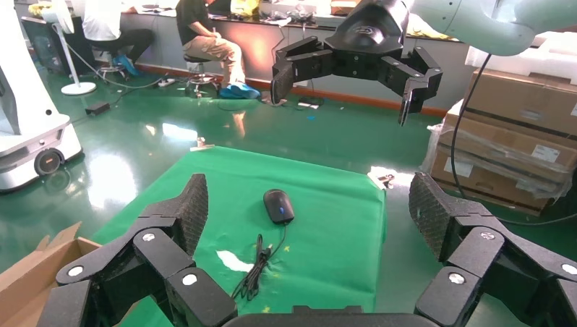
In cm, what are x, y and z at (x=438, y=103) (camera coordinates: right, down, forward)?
(129.0, -51.3, 269.2)

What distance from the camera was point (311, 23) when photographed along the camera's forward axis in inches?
111.00

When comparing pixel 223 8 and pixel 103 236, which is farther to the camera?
pixel 223 8

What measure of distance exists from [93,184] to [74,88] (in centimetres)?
187.0

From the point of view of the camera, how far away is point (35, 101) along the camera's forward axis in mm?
1892

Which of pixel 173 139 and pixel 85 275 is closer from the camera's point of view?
pixel 85 275

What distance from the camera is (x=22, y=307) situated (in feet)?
1.673

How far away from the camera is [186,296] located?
8.0 cm

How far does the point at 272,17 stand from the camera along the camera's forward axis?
295.8 cm

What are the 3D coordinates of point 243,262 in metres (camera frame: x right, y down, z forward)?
(-0.084, 0.184, 0.583)

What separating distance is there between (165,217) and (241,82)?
10.347ft

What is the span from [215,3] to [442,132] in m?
2.432

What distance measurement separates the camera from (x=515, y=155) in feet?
5.197

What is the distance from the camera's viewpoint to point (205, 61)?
3.105 meters

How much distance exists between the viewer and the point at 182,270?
3.50 inches

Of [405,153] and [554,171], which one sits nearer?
[554,171]

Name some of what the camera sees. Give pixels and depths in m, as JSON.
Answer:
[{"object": "mouse", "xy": [278, 206], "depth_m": 0.676}]

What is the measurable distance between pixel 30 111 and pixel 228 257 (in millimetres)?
1986
